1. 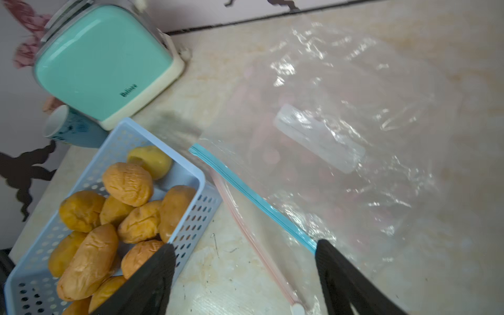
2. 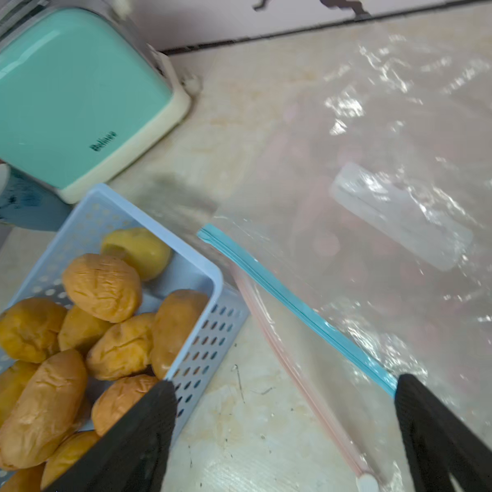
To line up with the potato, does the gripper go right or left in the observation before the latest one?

Left

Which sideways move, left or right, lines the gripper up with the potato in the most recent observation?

Left

